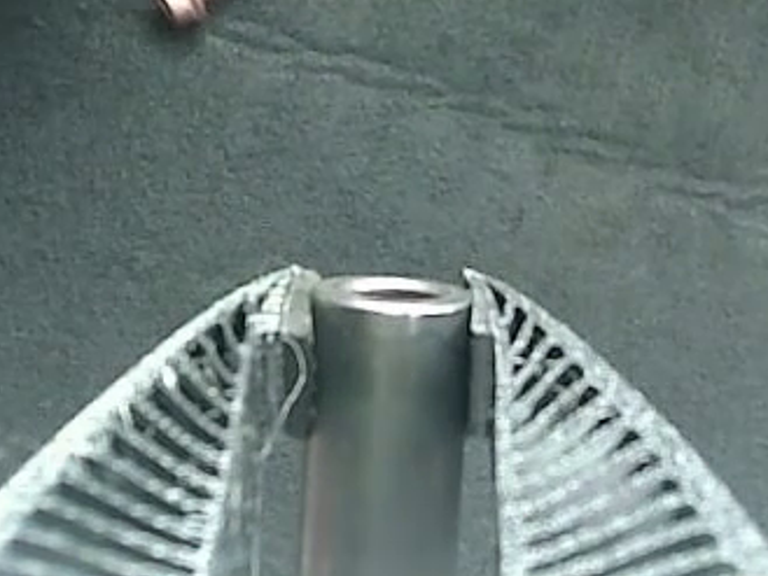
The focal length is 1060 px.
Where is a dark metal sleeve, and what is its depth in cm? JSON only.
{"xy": [381, 448], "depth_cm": 12.7}
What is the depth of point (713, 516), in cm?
9.2
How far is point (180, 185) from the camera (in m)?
0.340
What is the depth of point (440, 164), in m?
0.353
